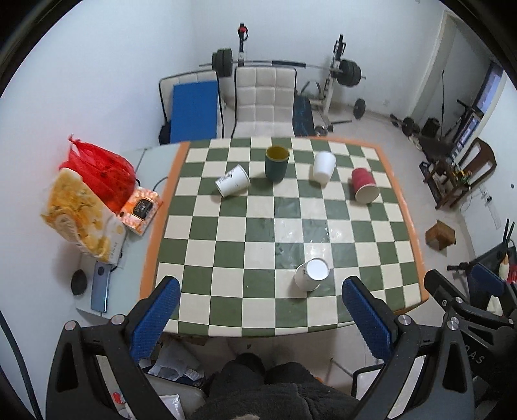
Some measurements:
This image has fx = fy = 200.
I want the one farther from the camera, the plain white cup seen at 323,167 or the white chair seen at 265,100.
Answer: the white chair
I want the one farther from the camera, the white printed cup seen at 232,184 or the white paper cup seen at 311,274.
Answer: the white printed cup
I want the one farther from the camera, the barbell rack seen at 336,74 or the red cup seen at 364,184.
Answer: the barbell rack
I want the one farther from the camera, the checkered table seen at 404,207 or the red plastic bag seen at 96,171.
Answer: the checkered table
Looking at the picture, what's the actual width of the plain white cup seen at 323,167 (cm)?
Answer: 7.4 cm
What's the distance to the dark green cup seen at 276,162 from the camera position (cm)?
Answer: 56.4 cm
